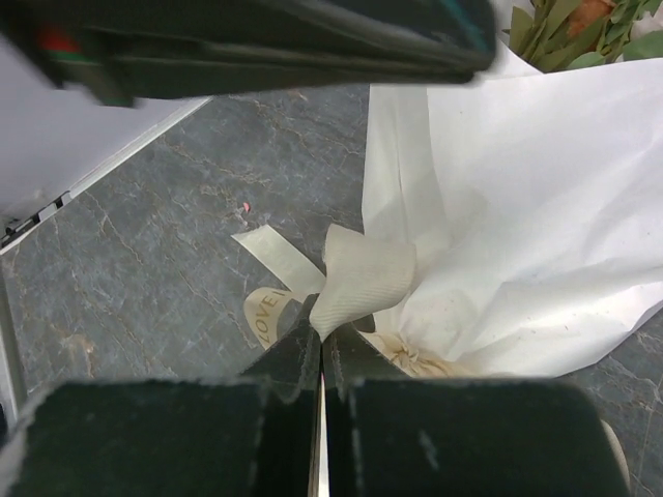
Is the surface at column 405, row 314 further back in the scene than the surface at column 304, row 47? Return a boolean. True
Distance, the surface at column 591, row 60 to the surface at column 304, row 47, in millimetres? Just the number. 235
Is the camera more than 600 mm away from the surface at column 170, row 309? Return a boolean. False
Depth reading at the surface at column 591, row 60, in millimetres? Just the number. 236
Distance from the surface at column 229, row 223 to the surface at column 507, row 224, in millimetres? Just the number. 216
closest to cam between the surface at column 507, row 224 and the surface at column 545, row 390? surface at column 545, row 390
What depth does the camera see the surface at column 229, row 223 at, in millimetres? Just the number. 329
